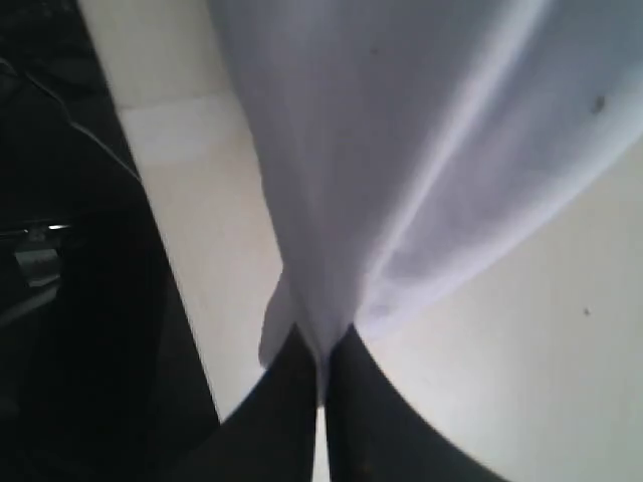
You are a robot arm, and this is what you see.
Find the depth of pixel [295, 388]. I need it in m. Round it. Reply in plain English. The range from the camera to pixel [295, 388] is 0.09 m.
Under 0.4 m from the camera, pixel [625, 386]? yes
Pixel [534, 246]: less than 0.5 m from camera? yes
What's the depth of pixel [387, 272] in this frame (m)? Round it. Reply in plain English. The image puts pixel [387, 272] at a depth of 0.21 m.
